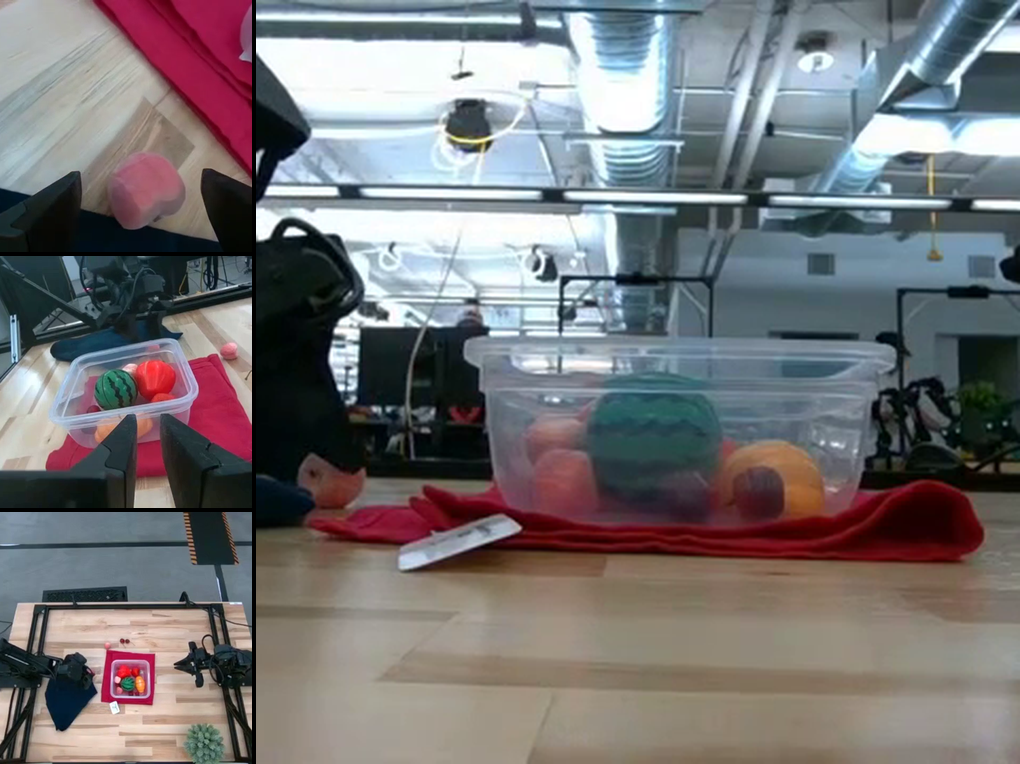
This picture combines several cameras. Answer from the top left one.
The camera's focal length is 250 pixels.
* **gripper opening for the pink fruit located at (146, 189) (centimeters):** 3.5
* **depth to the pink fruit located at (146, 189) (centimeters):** 10.3
